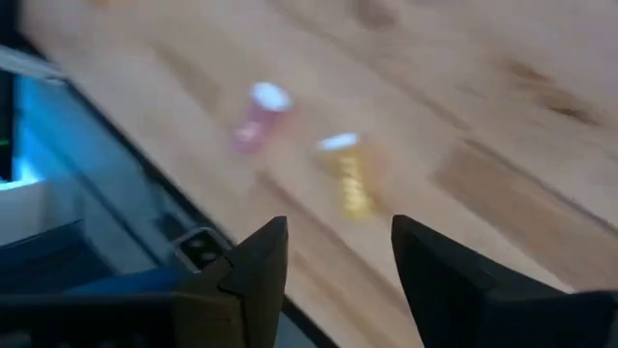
Q: Zoomed in at the bottom of this image and scrolling up, which of the yellow bottle seen at 350,180 or the pink bottle seen at 257,122 comes into view first?
A: the yellow bottle
Q: If a crop box centered on the pink bottle seen at 257,122 were slid until it was centered on the yellow bottle seen at 350,180, would it slide left or right?
A: right
Q: Suppose the camera were aimed squarely at the yellow bottle seen at 350,180. Which way, right or left, should it pan to center the pink bottle seen at 257,122?
A: left
